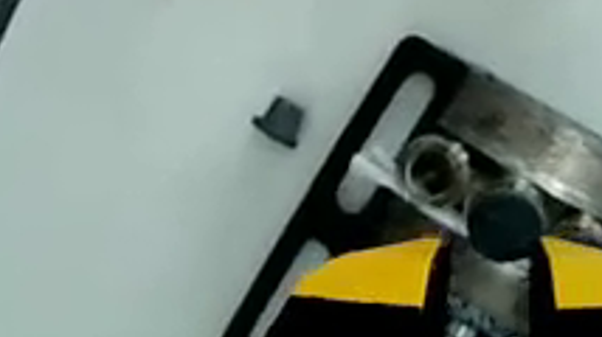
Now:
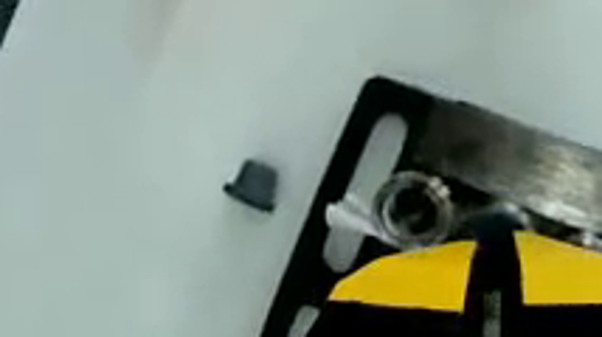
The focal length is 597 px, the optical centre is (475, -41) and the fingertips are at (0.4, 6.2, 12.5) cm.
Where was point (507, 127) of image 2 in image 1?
[532, 106]
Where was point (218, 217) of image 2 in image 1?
[240, 147]
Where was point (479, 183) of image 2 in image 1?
[496, 155]
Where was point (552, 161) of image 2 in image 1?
[566, 144]
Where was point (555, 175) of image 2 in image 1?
[567, 158]
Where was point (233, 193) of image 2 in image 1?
[261, 126]
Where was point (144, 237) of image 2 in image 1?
[163, 158]
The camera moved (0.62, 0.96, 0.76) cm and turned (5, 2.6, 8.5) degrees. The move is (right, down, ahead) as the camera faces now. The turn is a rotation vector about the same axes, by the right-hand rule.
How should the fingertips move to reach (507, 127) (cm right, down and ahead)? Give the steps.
In image 1: (532, 106)
Lens distortion: small
Without the rotation = (532, 106) rotated by (-5, -2.6, -8.5) degrees = (531, 153)
Disparity in y = 153 − 127 = 26 px
Pixels from centre = 153 − (-41) = 194 px
Depth = (focal length × move down − pixels from centre × move ahead) ÷ disparity = (597 × 0.96 − 194 × 0.76) ÷ 26 = (573.12 − 147.44) ÷ 26 = 425.68 ÷ 26 = 16.4 cm
Right of the camera ≈ 0.9 cm
Down from the camera ≈ 4.8 cm
From the fingertips = (right, down, depth) − fingertips = (0.9, 4.8, 16.4) − (0.4, 6.2, 12.5) = (0.5, -1.4, 3.9) cm
Between the fingers? no
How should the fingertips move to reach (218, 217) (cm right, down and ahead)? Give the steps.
In image 1: (240, 147)
Lens distortion: too large to triangulate
Depth ≈ 18.6 cm
Right of the camera ≈ -9.2 cm
Down from the camera ≈ 9.3 cm
From the fingertips = (right, down, depth) − fingertips = (-9.2, 9.3, 18.6) − (0.4, 6.2, 12.5) = (-9.6, 3.1, 6.1) cm
Between the fingers? no
